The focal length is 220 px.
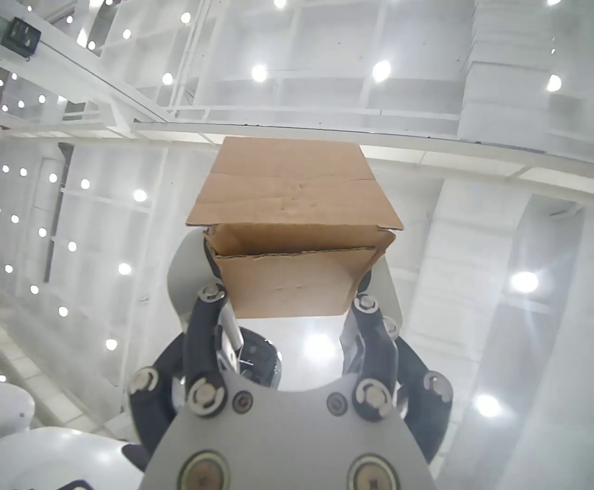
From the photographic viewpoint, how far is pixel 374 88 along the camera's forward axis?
6142 millimetres

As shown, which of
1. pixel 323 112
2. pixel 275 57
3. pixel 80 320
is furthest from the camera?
pixel 80 320

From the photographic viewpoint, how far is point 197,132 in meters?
6.451

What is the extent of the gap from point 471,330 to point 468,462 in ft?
8.220

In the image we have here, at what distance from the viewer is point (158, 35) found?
25.658 feet

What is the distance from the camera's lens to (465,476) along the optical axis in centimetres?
364.0

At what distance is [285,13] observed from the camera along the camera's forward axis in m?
6.942

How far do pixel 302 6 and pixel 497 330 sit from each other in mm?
10507

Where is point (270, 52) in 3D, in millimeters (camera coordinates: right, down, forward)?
(-656, -6587, 7146)

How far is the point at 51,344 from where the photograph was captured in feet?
29.517

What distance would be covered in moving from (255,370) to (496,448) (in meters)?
5.832

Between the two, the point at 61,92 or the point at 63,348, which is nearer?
the point at 61,92

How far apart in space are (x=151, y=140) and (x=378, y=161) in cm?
790.7

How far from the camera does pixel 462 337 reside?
404.8 centimetres

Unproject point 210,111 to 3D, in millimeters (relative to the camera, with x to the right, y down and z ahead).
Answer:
(-2725, -4733, 7486)

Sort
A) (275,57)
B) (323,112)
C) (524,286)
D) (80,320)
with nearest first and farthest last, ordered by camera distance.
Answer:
1. (524,286)
2. (323,112)
3. (275,57)
4. (80,320)

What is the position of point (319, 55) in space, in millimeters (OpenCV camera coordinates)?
(943, -6024, 6653)

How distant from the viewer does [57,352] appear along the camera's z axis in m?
8.838

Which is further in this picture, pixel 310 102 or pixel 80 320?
pixel 80 320

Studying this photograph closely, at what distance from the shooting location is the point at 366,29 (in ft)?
20.333

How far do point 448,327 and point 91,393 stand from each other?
12.397 m

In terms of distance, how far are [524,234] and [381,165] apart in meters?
3.221

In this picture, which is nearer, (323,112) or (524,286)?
(524,286)
